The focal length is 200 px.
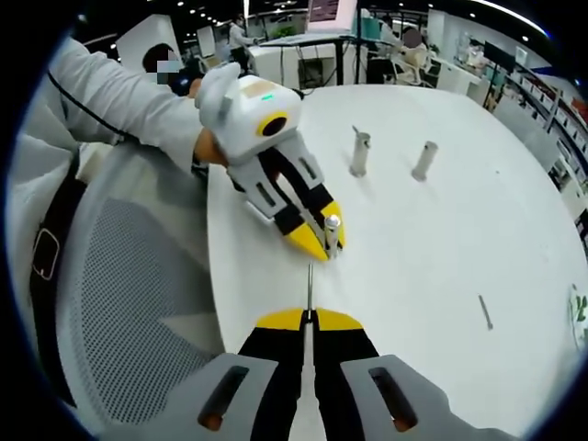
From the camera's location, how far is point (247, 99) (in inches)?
4.37

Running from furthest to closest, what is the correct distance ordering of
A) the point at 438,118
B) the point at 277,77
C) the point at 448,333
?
the point at 277,77
the point at 438,118
the point at 448,333

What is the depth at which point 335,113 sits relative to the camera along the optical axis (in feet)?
1.247

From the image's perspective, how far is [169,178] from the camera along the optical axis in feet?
0.772

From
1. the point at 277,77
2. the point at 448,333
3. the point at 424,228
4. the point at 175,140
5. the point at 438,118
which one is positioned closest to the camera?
the point at 448,333

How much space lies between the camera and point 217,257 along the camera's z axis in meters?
0.215

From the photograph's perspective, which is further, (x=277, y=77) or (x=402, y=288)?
(x=277, y=77)

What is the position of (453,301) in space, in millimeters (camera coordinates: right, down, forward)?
(171, 89, 158)

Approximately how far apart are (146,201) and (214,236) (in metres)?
0.109

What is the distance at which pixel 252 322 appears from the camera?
0.173 m

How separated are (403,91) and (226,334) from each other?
0.773 m

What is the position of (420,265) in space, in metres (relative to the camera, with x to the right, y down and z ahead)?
(0.133, 0.048, 0.188)

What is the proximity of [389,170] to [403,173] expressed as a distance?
0.025m

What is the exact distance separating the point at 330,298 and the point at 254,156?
0.155m

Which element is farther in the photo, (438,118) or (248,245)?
(438,118)

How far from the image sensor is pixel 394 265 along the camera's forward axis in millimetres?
192

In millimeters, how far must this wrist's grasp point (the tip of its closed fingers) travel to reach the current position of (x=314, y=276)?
70

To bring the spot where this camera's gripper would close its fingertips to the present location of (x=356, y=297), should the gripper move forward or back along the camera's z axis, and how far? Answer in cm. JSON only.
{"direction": "forward", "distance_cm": 5.3}

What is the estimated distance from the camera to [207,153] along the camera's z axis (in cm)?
18.0

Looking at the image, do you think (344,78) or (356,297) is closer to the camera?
(356,297)

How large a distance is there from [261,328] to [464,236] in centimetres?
27.0

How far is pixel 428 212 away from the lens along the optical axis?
0.224 m

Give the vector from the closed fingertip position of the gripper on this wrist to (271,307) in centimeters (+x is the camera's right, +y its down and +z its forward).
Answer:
(-3.5, 2.2, 5.5)

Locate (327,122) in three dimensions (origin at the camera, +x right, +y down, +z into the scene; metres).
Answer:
(0.050, -0.206, 0.356)

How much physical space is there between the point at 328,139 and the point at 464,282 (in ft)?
1.015

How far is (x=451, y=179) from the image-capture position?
254 millimetres

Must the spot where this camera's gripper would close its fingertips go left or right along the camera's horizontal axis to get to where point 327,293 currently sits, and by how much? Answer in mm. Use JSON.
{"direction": "right", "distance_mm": 21}
